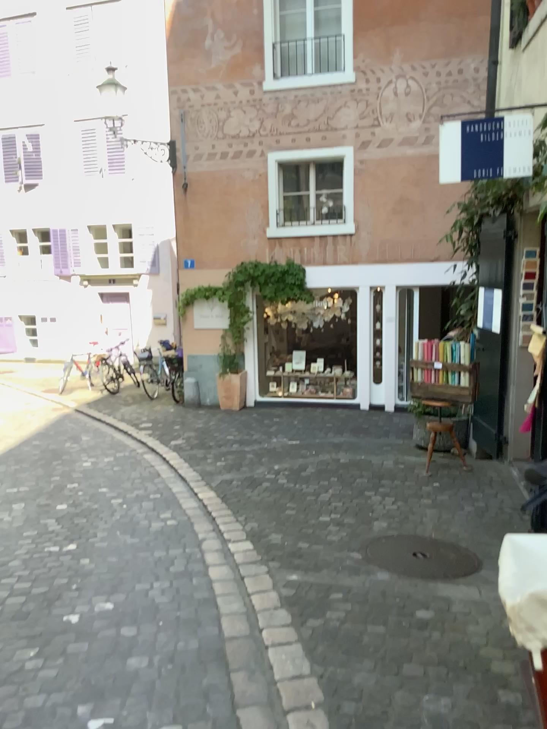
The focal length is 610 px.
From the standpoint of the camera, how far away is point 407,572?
3434 millimetres

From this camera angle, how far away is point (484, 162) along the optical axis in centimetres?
412

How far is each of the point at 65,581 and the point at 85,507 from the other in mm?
1464

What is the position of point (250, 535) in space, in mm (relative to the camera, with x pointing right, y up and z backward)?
(-164, -1185, -4141)

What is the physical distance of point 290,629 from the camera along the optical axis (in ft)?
9.06

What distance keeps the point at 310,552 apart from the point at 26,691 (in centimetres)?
183

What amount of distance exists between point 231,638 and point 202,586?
62 cm

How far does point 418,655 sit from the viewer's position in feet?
8.25

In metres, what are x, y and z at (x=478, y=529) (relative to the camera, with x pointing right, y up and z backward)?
(1.51, -1.24, -4.49)

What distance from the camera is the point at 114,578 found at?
3.49 meters

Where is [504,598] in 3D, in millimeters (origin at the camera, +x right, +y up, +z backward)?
(525, -539, -1383)

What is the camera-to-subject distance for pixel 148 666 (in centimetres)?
253

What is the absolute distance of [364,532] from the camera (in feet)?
13.7

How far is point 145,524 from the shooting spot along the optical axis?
4461mm

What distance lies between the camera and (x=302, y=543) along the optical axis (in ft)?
12.9
